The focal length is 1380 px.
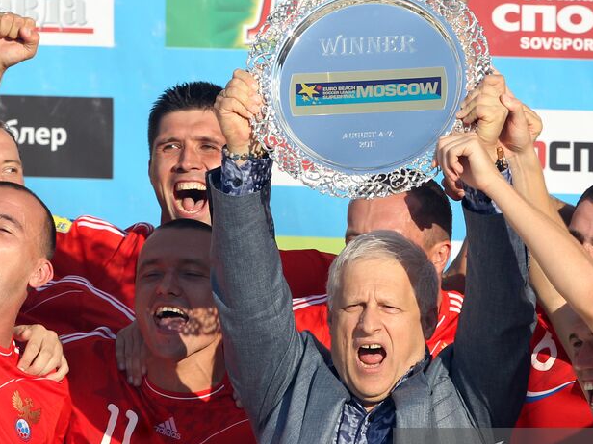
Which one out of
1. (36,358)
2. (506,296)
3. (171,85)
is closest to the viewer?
(506,296)

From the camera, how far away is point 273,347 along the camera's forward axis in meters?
3.21

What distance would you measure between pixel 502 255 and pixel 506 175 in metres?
0.21

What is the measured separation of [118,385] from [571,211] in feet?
6.54

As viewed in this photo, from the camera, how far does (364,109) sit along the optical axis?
3320 mm

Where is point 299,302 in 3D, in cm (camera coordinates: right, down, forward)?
(1, 25, 425)

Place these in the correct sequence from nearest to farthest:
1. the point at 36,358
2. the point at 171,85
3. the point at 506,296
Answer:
the point at 506,296 → the point at 36,358 → the point at 171,85

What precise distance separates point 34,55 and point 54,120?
736mm

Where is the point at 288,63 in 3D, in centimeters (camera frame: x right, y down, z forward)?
(-2, -39, 338)

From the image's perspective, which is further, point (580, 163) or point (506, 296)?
point (580, 163)

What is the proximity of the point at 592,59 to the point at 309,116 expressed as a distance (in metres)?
2.76

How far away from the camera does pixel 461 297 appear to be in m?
4.35

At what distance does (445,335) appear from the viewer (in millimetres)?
4077

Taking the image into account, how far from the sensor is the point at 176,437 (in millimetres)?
3723

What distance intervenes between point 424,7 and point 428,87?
212 millimetres

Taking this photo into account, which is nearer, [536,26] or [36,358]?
[36,358]

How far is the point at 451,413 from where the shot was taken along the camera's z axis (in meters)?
3.18

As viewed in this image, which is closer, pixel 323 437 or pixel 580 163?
pixel 323 437

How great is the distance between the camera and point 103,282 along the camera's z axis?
4.68m

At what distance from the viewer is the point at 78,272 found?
477 cm

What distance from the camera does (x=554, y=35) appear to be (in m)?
5.80

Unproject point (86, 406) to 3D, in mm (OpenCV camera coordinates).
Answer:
(-576, 506, 3813)
